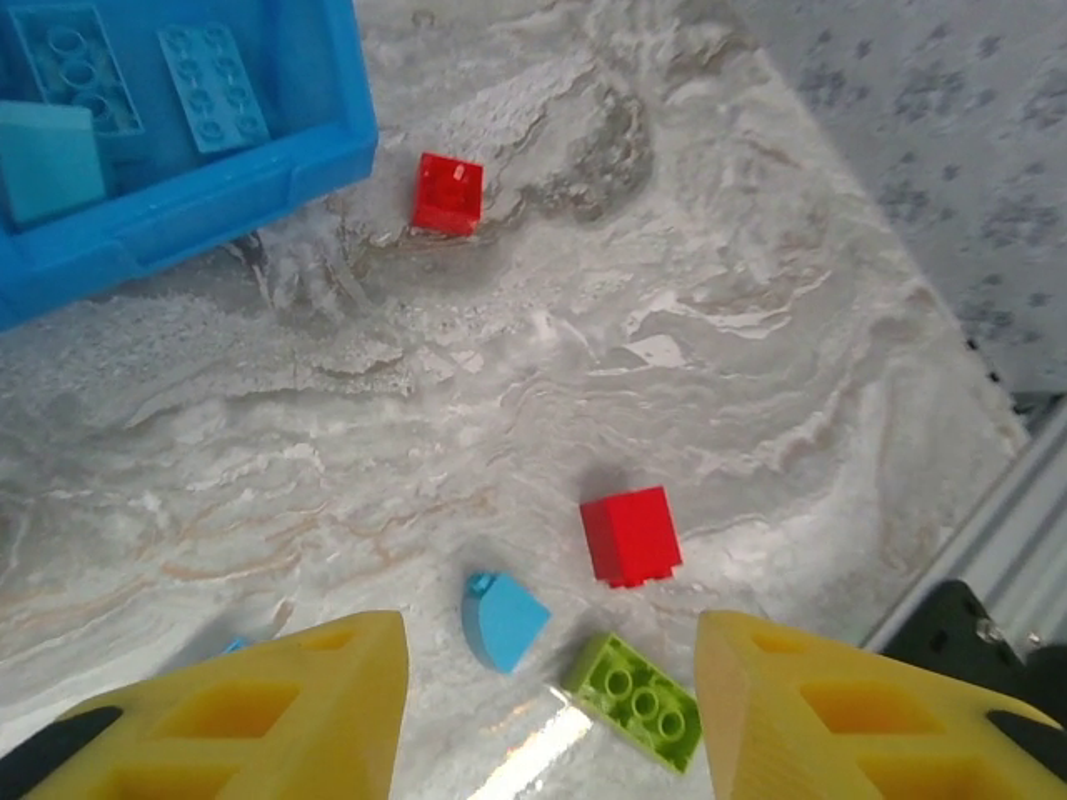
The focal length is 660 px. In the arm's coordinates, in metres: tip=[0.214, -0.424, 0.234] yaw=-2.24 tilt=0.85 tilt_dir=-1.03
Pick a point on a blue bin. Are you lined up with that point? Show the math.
Blue bin: at (179, 200)
Where the gripper would land, going straight down: (370, 633)
Gap right in the picture ≈ -0.092 m
Gap up in the picture ≈ 0.154 m
Picture right, in the arm's axes = (cos(yaw), sin(yaw)) = (cos(-2.24), sin(-2.24)) = (-0.620, -0.784)
Picture up, in the arm's axes = (-sin(yaw), cos(yaw)) = (0.784, -0.620)
Move = gap right × picture right + gap up × picture up = -0.092 × (-0.620, -0.784) + 0.154 × (0.784, -0.620) = (0.178, -0.023) m
Target = tip + move = (0.214, -0.424) + (0.178, -0.023) = (0.392, -0.447) m
Distance to move = √(0.178² + (-0.023)²) = 0.179 m
Lined up (within 0.02 m)? 0.179 ≥ 0.02, so no
